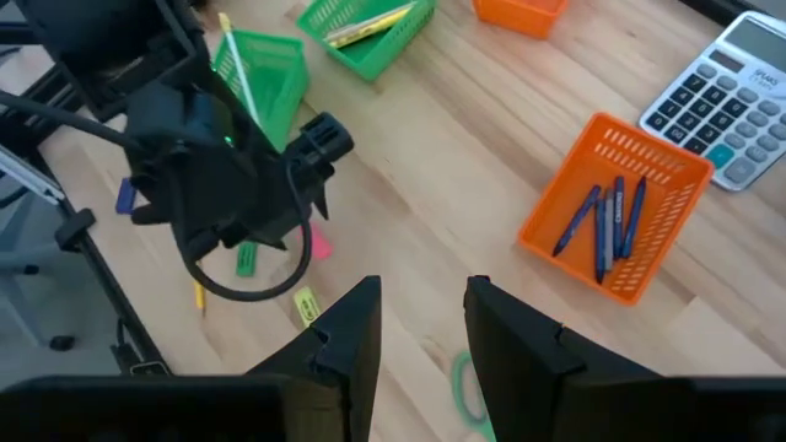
Ignoring left-right and up-down, how far ahead of the fingers along the gripper's axis is the orange bin at x=620, y=204?
[a] 0.167m
[b] 0.056m
[c] 0.097m
[d] 0.289m
Answer: [d]
Does the end effector need a leftward or rightward shift to align with the orange bin at x=620, y=204?
[a] right
[b] left
Answer: [a]
